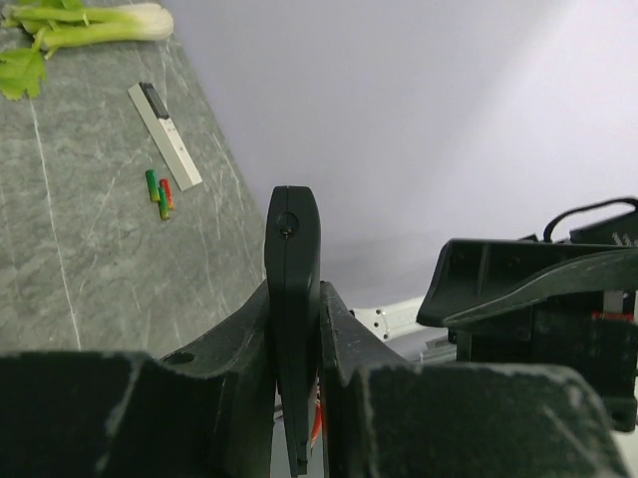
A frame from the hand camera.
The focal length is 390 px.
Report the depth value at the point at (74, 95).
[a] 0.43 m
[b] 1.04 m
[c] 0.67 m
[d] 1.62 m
[a]
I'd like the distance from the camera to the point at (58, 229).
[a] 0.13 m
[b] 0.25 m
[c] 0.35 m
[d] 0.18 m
[c]
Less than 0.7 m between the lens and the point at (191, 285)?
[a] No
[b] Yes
[b]
